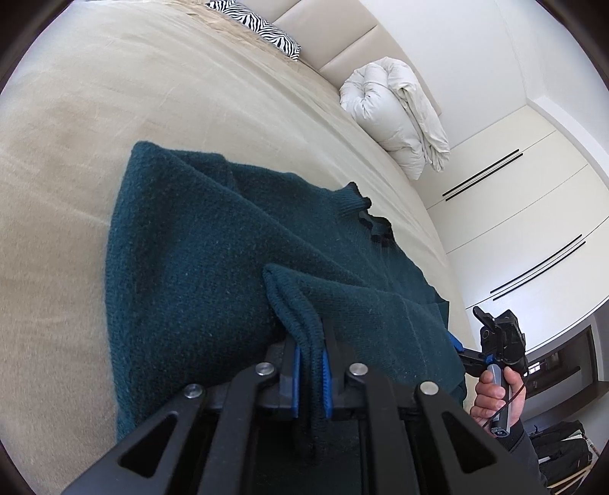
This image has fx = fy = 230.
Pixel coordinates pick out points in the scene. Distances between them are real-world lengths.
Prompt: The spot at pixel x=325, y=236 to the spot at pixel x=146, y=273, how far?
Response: Just about 5.1 in.

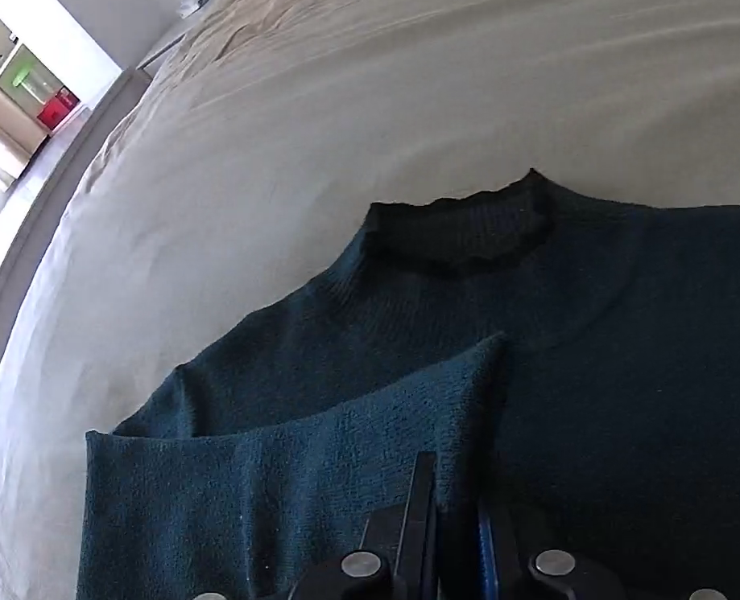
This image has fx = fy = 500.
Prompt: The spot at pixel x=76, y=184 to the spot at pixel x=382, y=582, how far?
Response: Just about 70.0 in.

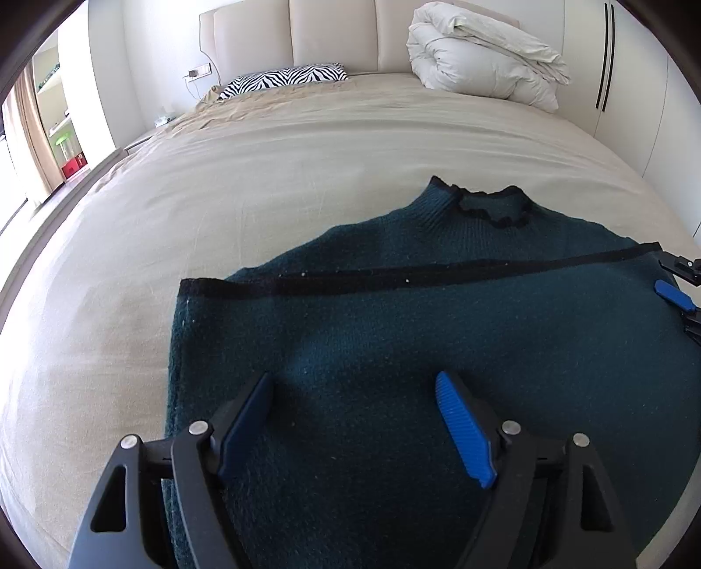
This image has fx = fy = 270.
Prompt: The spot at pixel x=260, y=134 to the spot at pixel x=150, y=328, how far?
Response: Just about 14.9 in.

